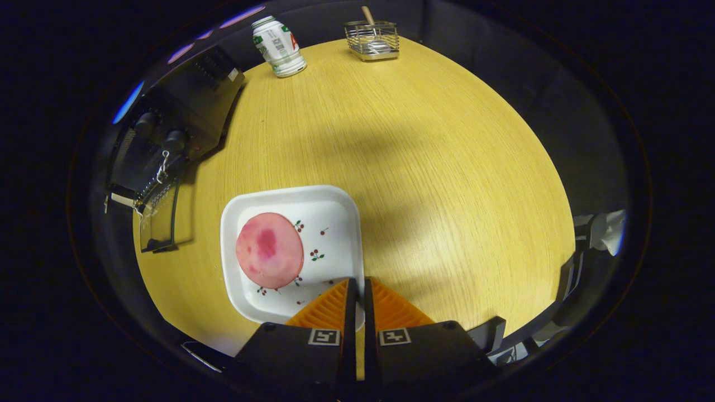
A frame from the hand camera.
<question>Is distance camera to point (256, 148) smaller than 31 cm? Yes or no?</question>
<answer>Yes</answer>
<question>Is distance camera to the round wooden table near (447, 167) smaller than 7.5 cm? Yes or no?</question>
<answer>No</answer>
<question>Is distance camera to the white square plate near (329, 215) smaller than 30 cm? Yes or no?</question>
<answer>Yes</answer>
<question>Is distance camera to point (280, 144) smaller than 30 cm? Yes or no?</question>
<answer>Yes</answer>
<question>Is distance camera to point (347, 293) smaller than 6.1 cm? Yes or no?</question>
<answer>No</answer>
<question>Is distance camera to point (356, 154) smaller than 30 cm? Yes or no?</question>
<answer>Yes</answer>
